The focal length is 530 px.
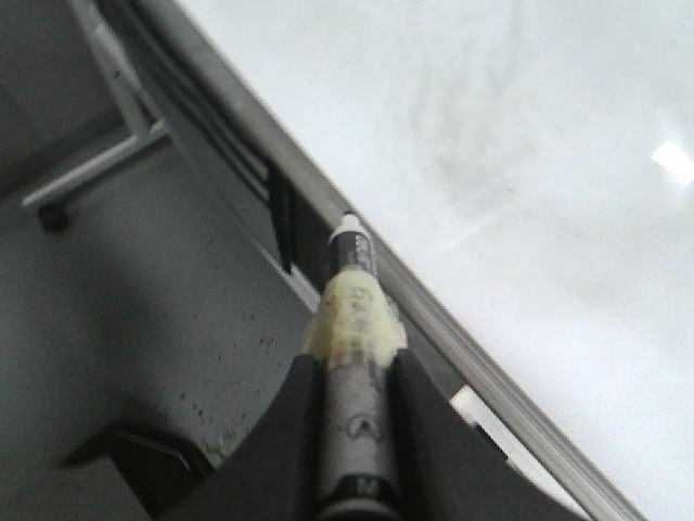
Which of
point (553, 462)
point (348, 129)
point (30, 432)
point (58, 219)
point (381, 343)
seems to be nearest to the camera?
point (381, 343)

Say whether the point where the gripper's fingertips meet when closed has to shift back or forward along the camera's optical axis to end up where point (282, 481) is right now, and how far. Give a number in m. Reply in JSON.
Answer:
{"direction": "back", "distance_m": 0.048}

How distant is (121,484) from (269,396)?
0.335 metres

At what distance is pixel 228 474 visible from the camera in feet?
0.232

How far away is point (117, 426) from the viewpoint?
105.3cm

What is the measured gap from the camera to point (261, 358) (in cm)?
111.1

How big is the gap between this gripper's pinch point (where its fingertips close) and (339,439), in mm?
26

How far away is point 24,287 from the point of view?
3.862 ft

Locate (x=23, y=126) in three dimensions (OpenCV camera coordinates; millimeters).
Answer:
(-693, -259, 1131)

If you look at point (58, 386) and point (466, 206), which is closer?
point (466, 206)

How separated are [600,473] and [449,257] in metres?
0.122

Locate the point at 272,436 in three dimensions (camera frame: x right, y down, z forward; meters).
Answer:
(-0.012, 0.028, 0.080)

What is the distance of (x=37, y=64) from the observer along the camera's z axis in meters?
1.012

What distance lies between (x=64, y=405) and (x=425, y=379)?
117.1 centimetres

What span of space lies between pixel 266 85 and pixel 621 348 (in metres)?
0.242

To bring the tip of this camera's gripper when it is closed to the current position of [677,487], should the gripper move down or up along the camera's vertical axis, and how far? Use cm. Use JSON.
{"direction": "down", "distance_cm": 7.1}

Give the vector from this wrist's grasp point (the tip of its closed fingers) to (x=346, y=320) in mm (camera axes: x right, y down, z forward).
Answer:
(-2, -15, 6)

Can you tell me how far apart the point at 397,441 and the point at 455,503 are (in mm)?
27

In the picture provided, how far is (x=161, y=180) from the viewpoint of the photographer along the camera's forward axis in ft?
4.239

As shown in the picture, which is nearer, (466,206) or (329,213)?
(466,206)

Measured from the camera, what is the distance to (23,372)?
1.097 metres

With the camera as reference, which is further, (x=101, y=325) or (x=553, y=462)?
(x=101, y=325)

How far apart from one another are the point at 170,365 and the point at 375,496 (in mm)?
1112

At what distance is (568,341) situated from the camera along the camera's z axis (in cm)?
24.8

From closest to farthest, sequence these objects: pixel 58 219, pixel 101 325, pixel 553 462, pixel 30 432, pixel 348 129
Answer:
1. pixel 553 462
2. pixel 348 129
3. pixel 30 432
4. pixel 101 325
5. pixel 58 219

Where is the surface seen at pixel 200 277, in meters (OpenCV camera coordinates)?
(-0.339, 0.063, 1.191)

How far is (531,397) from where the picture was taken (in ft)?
0.863
